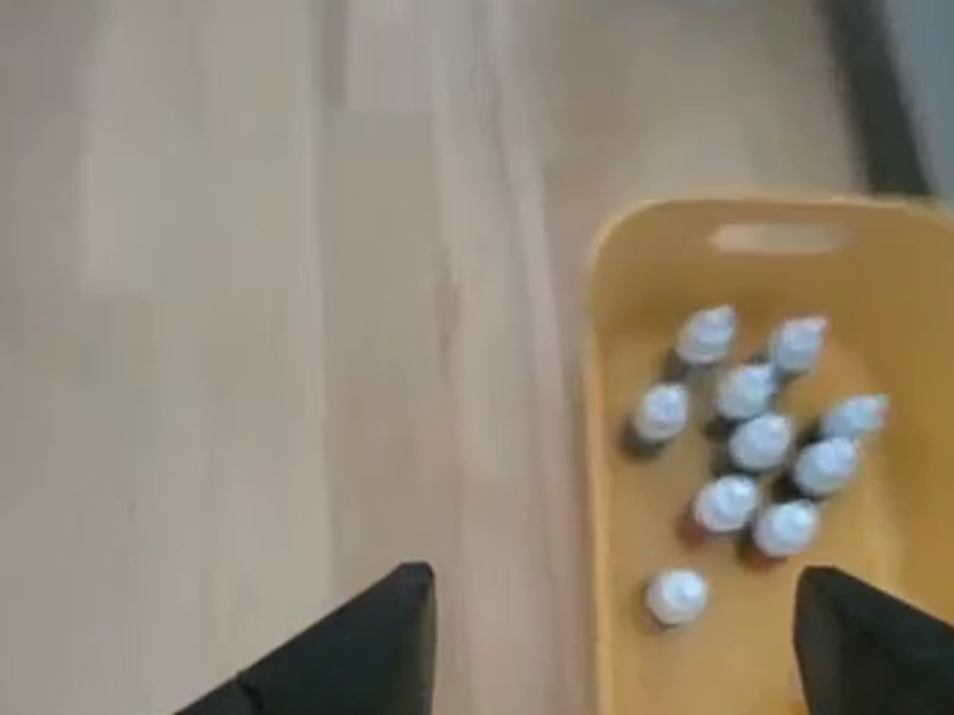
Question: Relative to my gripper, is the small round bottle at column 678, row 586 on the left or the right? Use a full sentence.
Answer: Relative to the end effector, the small round bottle at column 678, row 586 falls on the right.

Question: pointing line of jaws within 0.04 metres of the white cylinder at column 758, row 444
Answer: No

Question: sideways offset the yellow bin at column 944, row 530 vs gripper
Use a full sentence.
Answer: To be in line with the yellow bin, the fingertips should slide 0.138 metres to the right.

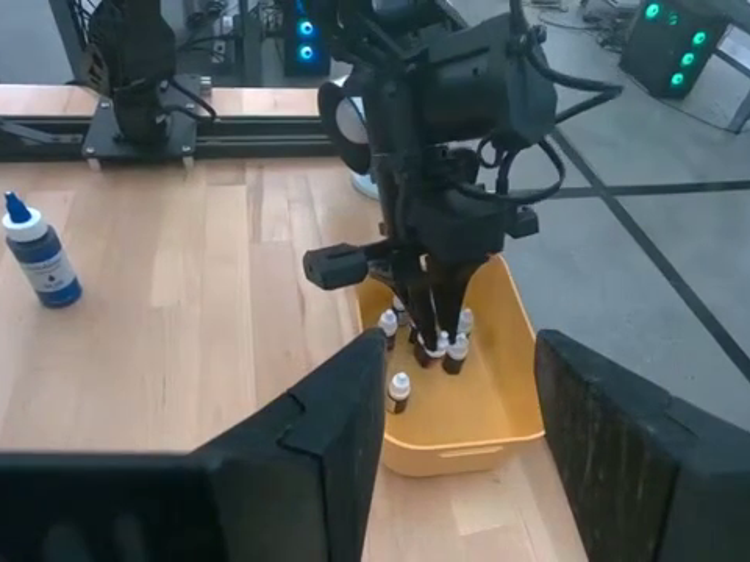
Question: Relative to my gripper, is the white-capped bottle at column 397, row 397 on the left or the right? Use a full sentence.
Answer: Relative to the end effector, the white-capped bottle at column 397, row 397 falls on the left.

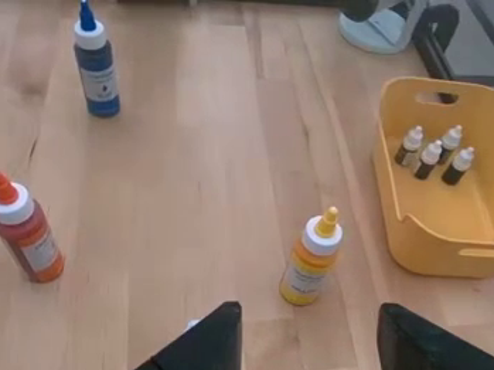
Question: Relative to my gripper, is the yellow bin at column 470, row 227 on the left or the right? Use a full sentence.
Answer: Relative to the end effector, the yellow bin falls on the right.

